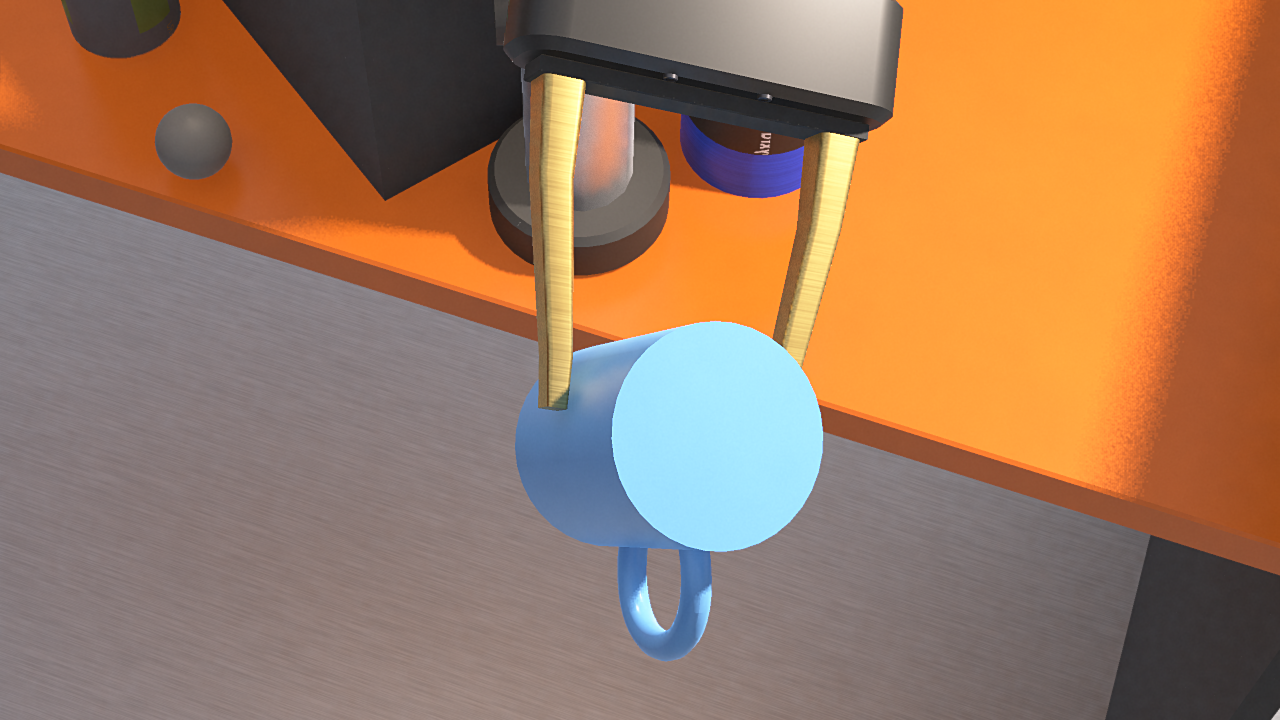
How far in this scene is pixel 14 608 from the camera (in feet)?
6.030

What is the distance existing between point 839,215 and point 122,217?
1.532 m

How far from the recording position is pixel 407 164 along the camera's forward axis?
1121 mm

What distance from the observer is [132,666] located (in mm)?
1810

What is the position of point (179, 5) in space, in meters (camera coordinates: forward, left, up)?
(1.196, 0.277, 0.213)

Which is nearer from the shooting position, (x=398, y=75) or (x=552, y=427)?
(x=552, y=427)

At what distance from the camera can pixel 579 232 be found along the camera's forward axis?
3.547ft

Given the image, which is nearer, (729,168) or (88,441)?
(729,168)

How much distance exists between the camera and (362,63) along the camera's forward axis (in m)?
1.036

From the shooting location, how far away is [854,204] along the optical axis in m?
1.139

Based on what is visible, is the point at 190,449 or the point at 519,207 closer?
the point at 519,207

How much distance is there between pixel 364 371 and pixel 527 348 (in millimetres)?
164

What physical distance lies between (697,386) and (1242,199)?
2.100ft

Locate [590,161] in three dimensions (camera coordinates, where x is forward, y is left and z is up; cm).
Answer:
(105.3, 2.6, 10.5)

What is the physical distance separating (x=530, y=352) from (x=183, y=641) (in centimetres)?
44.3

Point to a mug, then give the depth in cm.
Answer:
(674, 459), 60.3 cm

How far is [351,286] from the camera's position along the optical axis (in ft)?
6.683

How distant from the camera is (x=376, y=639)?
1829 millimetres
